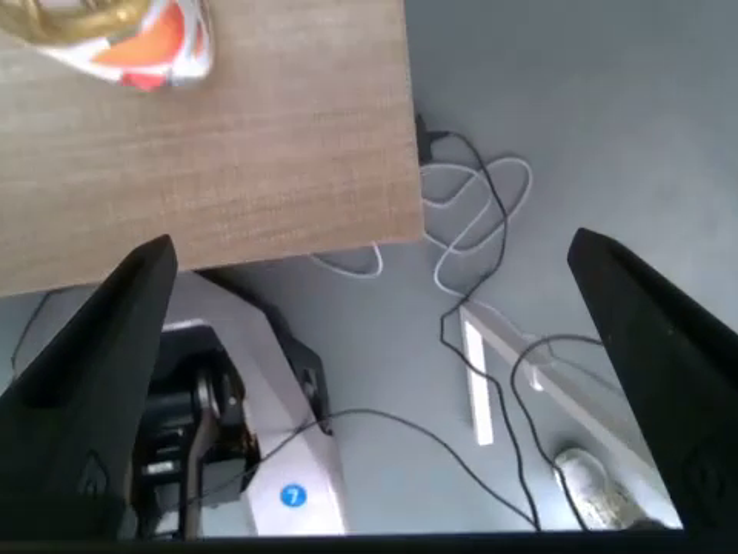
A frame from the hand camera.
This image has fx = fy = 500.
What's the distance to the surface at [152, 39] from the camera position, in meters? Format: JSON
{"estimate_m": 0.17}
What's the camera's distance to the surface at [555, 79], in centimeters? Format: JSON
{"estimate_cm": 104}
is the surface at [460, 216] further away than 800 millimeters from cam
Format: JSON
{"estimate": true}
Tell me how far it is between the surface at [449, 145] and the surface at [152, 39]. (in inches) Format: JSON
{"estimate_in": 36}
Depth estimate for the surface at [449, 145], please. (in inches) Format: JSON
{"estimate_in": 41}
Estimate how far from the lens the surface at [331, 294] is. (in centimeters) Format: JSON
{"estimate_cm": 106}
